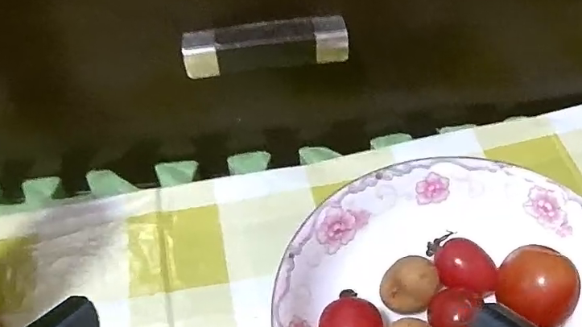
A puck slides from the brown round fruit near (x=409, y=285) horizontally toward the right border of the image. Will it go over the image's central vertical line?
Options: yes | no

no

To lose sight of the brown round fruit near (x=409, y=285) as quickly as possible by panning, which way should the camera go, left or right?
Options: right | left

left

